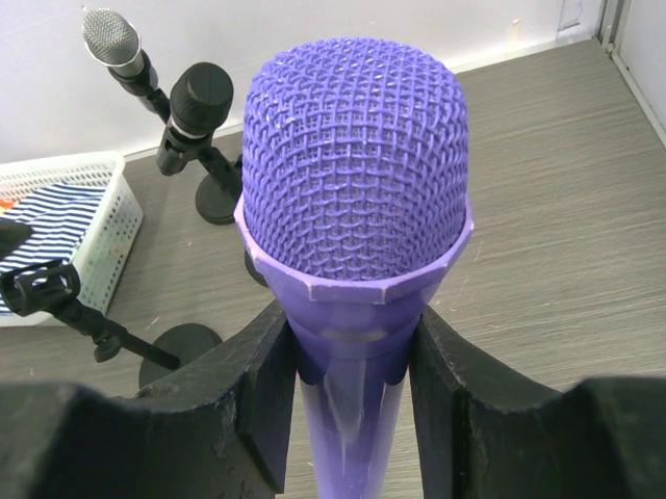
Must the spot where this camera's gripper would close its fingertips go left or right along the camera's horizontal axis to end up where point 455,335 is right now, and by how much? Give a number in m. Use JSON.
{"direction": "right", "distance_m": 0.023}

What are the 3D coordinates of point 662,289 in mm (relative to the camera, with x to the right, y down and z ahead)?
(334, 41, 430)

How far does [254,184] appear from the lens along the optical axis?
85 mm

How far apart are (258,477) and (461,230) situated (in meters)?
0.062

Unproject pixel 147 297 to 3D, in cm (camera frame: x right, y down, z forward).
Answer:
(-25.6, 6.7, 63.9)

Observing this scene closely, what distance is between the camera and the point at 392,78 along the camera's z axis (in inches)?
3.06

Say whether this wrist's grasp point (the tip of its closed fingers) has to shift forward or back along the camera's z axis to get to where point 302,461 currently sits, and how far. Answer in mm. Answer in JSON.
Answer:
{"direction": "forward", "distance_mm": 312}

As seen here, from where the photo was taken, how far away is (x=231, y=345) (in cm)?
10.3

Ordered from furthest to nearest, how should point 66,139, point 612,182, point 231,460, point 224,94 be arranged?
point 66,139, point 612,182, point 224,94, point 231,460

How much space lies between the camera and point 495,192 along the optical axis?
1.797ft

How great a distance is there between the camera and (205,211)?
671mm

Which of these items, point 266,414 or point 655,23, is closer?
point 266,414

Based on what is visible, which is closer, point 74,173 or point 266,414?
point 266,414

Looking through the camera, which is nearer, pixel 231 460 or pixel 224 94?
pixel 231 460

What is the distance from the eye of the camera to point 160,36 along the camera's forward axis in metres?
0.661

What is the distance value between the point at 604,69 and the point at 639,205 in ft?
0.750

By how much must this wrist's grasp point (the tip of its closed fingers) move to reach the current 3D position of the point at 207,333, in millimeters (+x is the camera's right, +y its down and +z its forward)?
(-161, 84, 419)

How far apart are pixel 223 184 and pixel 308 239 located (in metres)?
0.414

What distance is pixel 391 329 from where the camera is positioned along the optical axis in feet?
0.323

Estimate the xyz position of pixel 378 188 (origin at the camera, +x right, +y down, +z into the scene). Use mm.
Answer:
(8, -10, 77)

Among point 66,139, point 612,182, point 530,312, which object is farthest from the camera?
point 66,139

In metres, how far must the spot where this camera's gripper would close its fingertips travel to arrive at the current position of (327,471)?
0.062

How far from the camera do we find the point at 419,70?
80 mm

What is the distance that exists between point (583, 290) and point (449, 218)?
444 millimetres

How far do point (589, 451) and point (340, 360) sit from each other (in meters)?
0.080

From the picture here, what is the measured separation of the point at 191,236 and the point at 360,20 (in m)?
0.396

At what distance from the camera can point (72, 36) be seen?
2.168 ft
